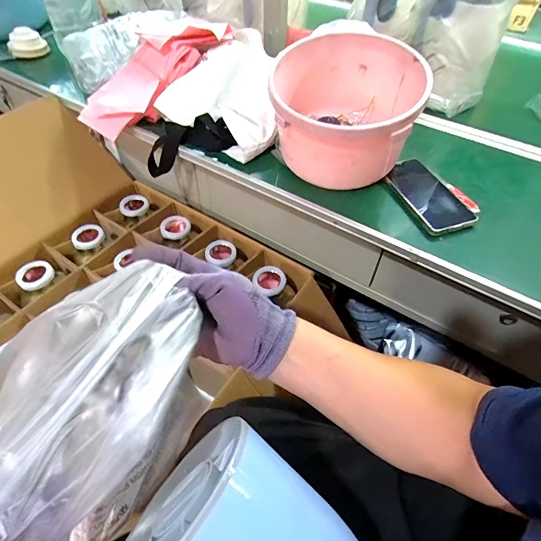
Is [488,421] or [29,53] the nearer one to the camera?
[488,421]

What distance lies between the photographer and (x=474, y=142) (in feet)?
2.342

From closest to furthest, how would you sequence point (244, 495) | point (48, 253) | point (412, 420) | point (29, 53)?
point (244, 495) → point (412, 420) → point (48, 253) → point (29, 53)

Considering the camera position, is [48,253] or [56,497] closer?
[56,497]

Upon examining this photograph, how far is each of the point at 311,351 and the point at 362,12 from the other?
0.758m

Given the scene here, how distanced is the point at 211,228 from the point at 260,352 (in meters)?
0.478

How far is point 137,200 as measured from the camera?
2.601ft

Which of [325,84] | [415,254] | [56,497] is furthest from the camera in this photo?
[325,84]

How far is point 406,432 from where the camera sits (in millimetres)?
326

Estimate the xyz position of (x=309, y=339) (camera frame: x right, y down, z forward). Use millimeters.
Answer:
(35, 63, 340)

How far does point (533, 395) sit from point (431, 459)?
0.100m

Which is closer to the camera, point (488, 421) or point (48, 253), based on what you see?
point (488, 421)

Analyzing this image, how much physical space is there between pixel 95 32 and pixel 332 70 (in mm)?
541

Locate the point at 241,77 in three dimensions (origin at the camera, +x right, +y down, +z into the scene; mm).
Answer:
(-53, -349, 676)

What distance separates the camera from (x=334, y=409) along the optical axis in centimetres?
33.9

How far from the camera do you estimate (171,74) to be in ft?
2.295

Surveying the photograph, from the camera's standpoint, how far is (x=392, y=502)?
0.352m

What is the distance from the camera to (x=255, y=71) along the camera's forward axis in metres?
0.675

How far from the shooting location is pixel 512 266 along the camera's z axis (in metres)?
0.537

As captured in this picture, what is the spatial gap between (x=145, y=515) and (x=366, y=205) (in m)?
0.458

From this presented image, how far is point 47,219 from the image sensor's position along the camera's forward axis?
760 millimetres

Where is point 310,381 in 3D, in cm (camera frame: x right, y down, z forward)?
(3.6, 9.9, 33.4)

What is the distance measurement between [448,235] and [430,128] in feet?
1.052
